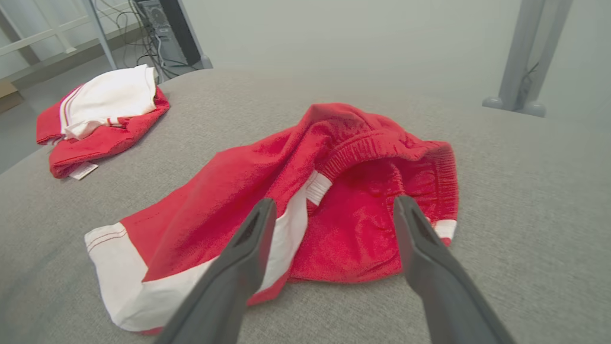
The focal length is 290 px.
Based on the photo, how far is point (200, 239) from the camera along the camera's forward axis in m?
0.170

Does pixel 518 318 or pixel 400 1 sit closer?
pixel 518 318

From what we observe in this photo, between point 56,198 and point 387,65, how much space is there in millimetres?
637

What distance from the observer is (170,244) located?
16.9 centimetres

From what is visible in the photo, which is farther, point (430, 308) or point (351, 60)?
point (351, 60)

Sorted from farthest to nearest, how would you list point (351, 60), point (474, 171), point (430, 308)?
point (351, 60)
point (474, 171)
point (430, 308)

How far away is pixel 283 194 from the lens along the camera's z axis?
164 millimetres

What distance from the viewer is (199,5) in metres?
0.948

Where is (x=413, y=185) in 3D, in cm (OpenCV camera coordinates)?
(8.0, 1.0, 20.8)

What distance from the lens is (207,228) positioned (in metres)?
0.170

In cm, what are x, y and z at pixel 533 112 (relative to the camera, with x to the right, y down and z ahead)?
(44.9, -11.8, 53.4)

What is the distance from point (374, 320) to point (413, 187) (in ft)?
0.313

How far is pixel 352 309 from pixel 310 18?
71.9cm

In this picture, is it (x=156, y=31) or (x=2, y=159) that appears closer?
(x=2, y=159)

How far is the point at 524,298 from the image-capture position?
0.517 ft

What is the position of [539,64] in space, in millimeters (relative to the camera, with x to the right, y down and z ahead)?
(422, -195, 488)

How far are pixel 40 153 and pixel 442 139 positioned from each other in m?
0.564

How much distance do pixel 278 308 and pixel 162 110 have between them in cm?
35.6

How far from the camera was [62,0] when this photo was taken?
7.009 feet

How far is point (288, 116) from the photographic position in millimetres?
372

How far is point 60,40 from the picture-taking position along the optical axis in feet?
7.141

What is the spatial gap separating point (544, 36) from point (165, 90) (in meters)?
0.660

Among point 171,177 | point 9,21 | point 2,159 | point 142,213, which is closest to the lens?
point 142,213
